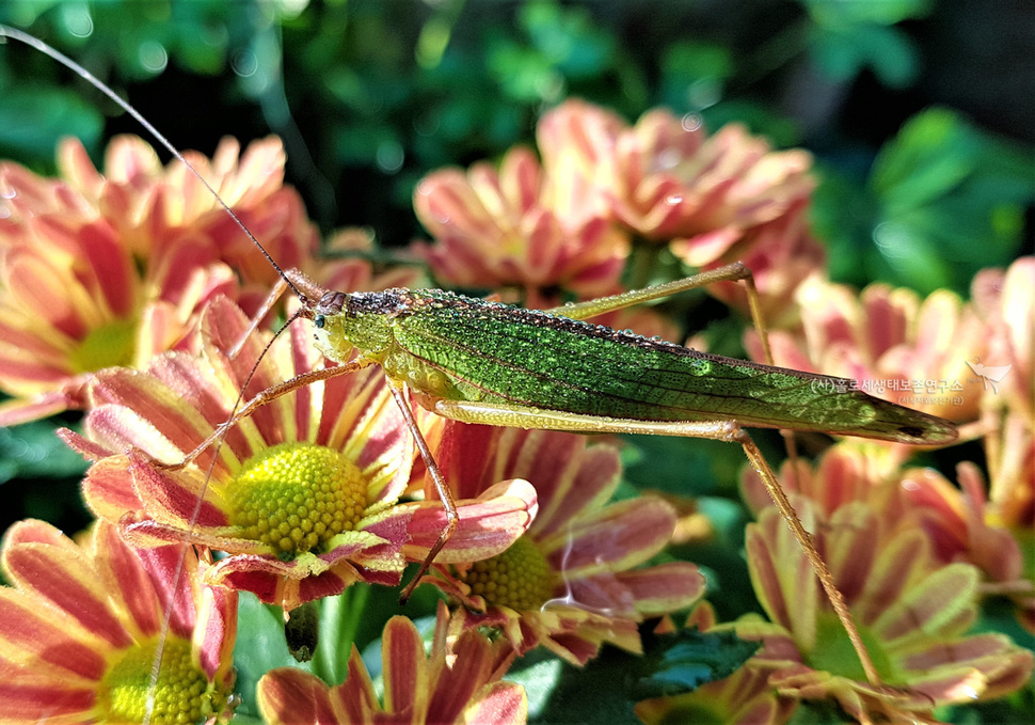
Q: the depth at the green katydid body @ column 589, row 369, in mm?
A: ~82 mm
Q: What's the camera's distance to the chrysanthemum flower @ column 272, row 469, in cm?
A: ~6.8 cm
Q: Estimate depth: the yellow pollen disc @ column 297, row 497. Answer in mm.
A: ~66 mm
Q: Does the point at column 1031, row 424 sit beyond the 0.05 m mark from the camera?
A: yes
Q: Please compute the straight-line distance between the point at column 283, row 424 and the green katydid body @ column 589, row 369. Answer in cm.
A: ~2.4 cm
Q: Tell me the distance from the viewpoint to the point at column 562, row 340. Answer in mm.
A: ~82 mm
